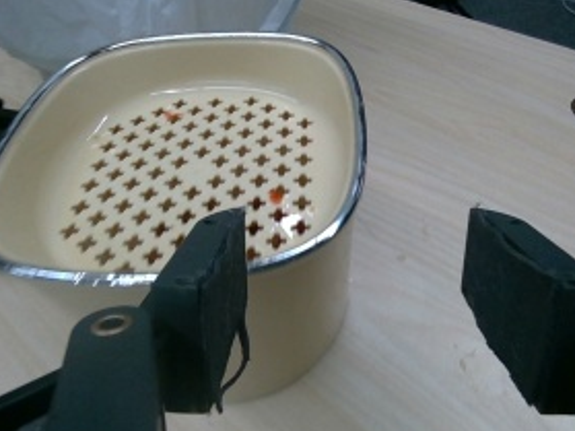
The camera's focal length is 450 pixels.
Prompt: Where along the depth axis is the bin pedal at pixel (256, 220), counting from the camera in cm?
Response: not found

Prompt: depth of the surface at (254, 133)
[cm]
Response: 21.2 centimetres

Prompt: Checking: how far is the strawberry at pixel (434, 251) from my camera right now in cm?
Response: not visible

